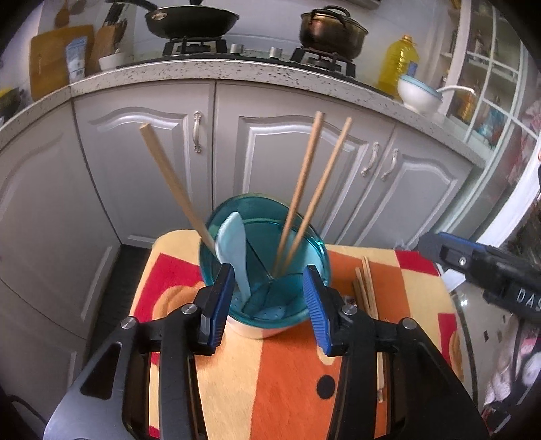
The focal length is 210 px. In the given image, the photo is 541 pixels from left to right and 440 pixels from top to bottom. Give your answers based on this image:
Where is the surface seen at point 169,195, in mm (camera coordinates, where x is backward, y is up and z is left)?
(-583, 78, 297)

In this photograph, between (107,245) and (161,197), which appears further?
(107,245)

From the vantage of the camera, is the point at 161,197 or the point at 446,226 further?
the point at 446,226

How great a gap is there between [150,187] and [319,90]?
0.53m

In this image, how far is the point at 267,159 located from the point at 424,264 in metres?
0.46

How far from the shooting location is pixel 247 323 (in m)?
0.15

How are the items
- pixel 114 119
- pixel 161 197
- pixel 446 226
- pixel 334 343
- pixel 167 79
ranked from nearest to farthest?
pixel 334 343 → pixel 167 79 → pixel 114 119 → pixel 161 197 → pixel 446 226

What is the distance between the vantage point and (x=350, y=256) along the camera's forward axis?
0.35 m

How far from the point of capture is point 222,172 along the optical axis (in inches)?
20.95

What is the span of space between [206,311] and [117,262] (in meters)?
0.92

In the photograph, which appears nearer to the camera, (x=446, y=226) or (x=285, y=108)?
(x=285, y=108)

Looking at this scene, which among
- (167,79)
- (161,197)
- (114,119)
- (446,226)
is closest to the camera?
(167,79)

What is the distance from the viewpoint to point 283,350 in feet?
0.76

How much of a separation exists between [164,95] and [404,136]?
0.60 meters

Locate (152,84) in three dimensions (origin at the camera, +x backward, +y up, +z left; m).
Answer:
(-0.340, 0.306, 0.257)

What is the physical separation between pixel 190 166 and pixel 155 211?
0.24 m

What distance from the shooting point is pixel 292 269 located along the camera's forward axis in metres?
0.23

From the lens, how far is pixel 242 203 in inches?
8.02

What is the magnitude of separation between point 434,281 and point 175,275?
0.51 metres

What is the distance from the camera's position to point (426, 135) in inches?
16.42

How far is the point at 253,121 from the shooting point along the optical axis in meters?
0.43

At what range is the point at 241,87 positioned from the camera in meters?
0.37

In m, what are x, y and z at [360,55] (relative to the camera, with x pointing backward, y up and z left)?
(-0.666, 0.770, -0.433)
